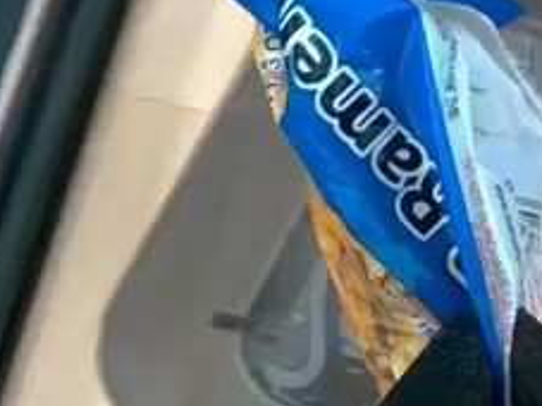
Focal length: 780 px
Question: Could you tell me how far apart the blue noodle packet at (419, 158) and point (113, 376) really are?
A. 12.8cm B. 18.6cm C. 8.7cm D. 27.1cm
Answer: B

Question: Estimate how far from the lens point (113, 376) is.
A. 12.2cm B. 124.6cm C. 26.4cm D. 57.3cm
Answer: C

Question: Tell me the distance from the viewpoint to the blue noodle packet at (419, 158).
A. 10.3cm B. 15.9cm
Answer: A

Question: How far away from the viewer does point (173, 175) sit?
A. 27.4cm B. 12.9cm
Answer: A

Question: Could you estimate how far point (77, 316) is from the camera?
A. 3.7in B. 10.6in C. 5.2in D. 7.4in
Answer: B

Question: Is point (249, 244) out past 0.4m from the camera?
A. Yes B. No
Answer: B

